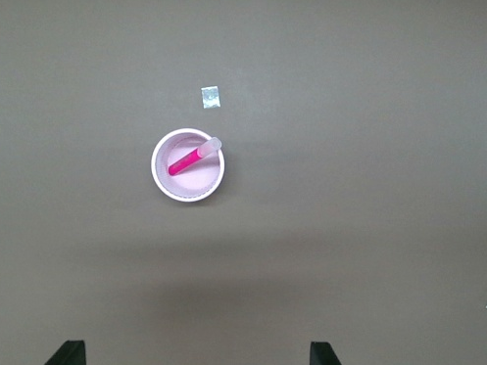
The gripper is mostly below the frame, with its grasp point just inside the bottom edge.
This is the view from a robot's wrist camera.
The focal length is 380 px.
1. The distance from the gripper fingertips to the pink marker is what? Roughly is fine. Spell it out.
three hundred twenty-one millimetres
